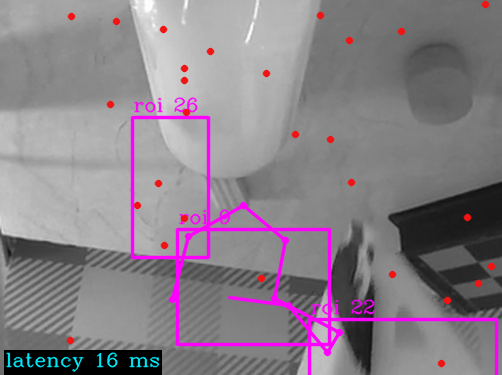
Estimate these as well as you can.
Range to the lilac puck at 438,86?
Roughly 38.7 cm from the viewpoint.
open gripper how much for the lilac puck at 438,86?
The lilac puck at 438,86: about 3.9 cm.
